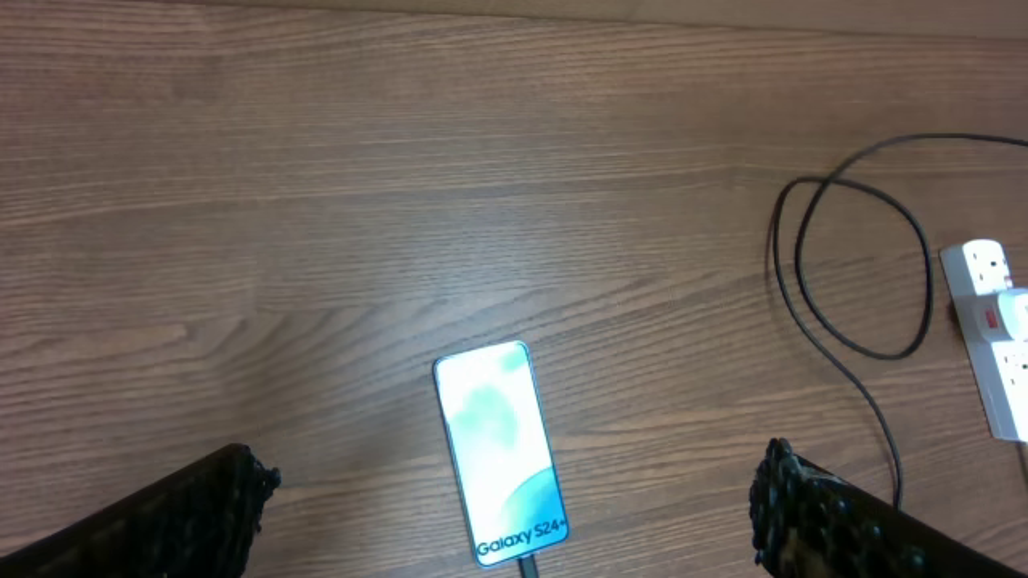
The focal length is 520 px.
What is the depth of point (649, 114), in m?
0.497
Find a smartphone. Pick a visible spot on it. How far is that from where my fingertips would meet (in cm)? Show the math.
Where the fingertips would meet: at (509, 474), depth ≈ 9.5 cm
Smartphone: at (511, 498), depth ≈ 39.6 cm
Ahead = object depth - fingertip depth = 39.6 - 9.5 = 30.1 cm
Right of the fingertips ≈ -0.1 cm
Down from the fingertips ≈ 12.4 cm
Straight-line distance = √(ahead² + right² + down²) = √(30.1² + (-0.1)² + 12.4²) = 32.6 cm
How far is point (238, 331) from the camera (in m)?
0.376
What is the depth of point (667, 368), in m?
0.456
